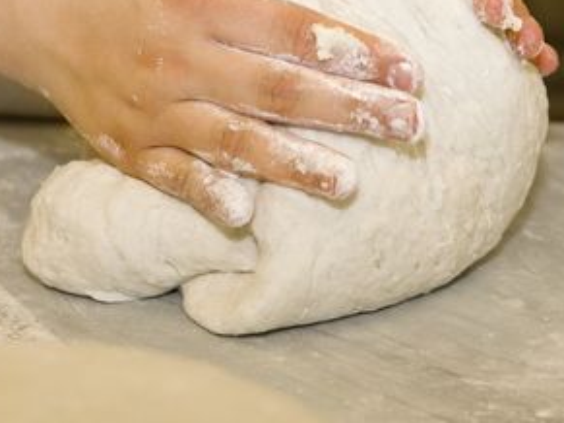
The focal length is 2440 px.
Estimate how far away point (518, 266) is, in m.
1.10
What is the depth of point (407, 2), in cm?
105.4
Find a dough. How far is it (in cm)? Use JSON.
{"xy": [299, 227], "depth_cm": 101.3}
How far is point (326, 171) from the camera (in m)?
0.99
